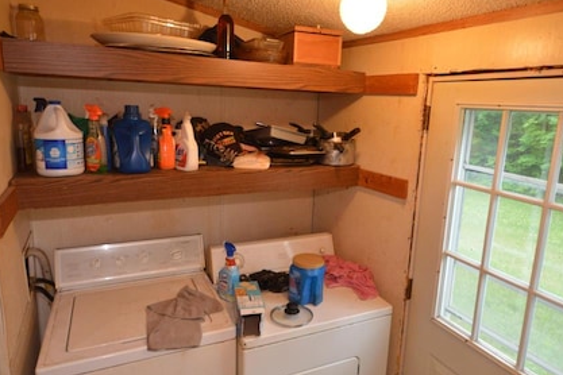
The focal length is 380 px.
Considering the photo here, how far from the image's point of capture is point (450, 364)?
1.54m

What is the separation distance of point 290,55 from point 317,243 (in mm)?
994

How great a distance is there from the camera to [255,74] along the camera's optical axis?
4.76 ft

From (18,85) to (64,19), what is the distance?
1.04 ft

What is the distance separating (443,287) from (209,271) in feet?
3.46

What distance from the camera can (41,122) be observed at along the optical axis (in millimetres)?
1302

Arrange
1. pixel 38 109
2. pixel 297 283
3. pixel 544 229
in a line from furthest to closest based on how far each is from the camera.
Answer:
1. pixel 297 283
2. pixel 38 109
3. pixel 544 229

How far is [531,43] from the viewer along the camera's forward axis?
1.15 metres

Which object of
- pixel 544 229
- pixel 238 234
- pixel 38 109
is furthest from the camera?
pixel 238 234

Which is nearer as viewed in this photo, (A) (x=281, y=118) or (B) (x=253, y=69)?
(B) (x=253, y=69)

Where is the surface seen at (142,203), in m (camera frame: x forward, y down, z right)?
(1.81, 0.07, -0.66)

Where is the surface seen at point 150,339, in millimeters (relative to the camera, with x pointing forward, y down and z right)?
(1327, 520, -448)

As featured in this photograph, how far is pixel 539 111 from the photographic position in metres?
1.15

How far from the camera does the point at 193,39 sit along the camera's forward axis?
134cm

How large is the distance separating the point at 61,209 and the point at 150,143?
56 centimetres

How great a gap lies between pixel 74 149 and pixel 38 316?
86 centimetres

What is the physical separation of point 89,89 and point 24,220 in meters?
0.59

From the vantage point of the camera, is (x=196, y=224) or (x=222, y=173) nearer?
(x=222, y=173)

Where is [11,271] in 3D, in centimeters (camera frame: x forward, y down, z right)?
(121, 26, -84)

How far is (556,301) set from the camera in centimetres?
116

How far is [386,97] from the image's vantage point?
1.69m

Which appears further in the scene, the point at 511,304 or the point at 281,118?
the point at 281,118

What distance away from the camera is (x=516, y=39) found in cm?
119
